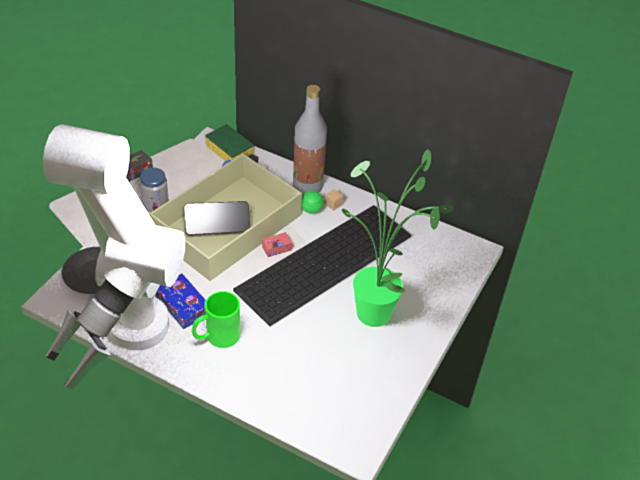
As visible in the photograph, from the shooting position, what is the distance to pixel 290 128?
8.171 ft

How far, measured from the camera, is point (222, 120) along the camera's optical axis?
12.639ft

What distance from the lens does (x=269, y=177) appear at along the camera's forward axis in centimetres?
218.8

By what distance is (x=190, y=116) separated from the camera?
386.0 cm

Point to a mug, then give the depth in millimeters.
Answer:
[217,326], 1851 millimeters

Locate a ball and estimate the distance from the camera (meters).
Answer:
(312,202), 2.157 meters

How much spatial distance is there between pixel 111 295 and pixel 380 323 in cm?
66.1

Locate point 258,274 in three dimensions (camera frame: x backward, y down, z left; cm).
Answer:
(-203.2, 7.8, 13.9)

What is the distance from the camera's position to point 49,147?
143.0 centimetres

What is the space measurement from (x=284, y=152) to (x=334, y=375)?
884 mm

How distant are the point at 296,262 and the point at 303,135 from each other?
0.301m

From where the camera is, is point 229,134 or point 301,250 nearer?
point 301,250

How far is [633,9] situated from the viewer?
4647 mm

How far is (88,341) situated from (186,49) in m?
2.553

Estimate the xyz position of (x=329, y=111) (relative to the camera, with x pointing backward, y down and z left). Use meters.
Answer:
(-2.378, -0.340, -0.025)

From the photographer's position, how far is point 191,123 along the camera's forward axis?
3.828 metres

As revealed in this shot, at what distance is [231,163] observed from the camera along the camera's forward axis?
220.0 cm

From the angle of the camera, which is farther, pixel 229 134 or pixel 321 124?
pixel 229 134
